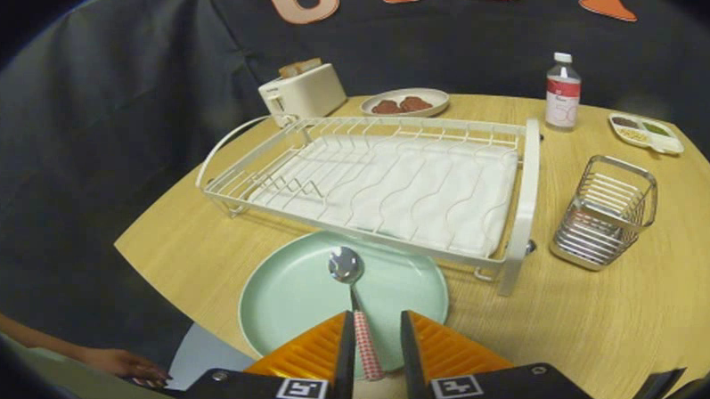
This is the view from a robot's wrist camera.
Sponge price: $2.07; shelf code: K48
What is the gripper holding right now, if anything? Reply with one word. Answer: Nothing
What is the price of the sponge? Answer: The sponge costs $2.07.
From the camera, how far is the toaster at pixel (304,92), in millimeters? Answer: roughly 593 mm
Give me the depth of the rack at pixel (402,189). (in millimeters) Answer: roughly 384 mm
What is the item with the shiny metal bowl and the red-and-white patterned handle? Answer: It is a spoon.
How far is the toaster at pixel (304,92) to the spoon at pixel (356,304), in millimeters? Answer: roughly 524 mm
For the log: distance between the rack at pixel (402,189) and the bottle at pixel (563,92), in millimeters? Answer: roughly 326 mm
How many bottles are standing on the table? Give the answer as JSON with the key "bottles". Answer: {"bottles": 1}
